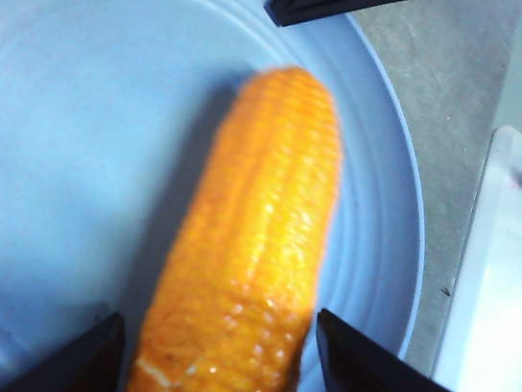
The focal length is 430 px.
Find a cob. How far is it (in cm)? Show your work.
Position in the image: (244, 277)
Edges: (171, 247), (317, 280)
Apparent size = √((317 - 171)² + (280 - 247)²) = 150 px
Physical size ≈ 4.5 cm
Distance = focal length · physical size / apparent size = 430 · 4.5 / 150 = 12.9 cm
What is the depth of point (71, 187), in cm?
15.3
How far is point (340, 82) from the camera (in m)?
0.208
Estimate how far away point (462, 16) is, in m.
0.414
